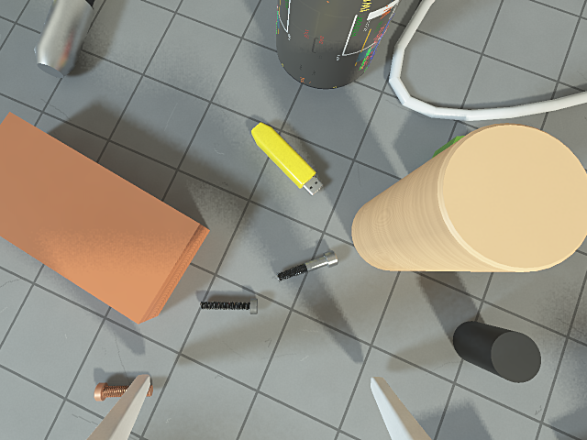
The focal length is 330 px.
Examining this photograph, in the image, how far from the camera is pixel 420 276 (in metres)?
0.17

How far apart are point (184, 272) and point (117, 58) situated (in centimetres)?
12.6

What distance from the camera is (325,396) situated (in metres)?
0.16

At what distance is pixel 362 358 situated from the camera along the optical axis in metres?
0.16

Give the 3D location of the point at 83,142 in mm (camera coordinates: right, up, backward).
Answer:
(-113, 42, -169)

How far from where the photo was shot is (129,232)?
139mm

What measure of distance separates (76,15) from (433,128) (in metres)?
0.20

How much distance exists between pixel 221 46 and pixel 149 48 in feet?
0.13

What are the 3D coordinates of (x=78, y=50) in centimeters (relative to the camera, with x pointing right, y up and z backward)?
(-11.6, 9.1, -16.8)

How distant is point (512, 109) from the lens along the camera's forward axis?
0.18 meters

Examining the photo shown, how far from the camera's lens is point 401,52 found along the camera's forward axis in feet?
0.60

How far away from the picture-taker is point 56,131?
16.8 centimetres

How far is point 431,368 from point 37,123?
9.43 inches

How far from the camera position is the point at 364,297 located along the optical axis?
0.553 feet

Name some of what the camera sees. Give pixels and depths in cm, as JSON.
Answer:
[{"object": "block", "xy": [79, 218], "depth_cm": 13.8}, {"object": "bolt", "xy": [310, 266], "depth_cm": 16.2}, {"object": "cylinder", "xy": [481, 207], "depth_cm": 8.6}, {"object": "plug", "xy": [286, 158], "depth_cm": 16.7}, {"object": "cap", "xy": [498, 350], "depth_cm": 14.2}]
